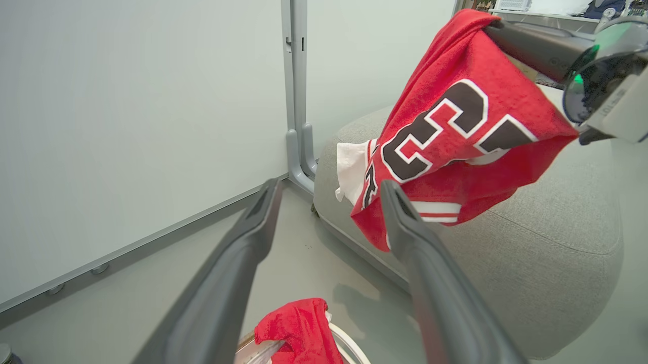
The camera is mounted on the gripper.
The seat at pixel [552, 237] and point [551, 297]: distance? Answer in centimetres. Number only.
8.7
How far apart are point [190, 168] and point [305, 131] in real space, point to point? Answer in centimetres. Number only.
38.8
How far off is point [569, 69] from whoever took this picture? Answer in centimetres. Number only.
14.7
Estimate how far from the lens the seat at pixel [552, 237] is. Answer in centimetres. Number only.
33.3
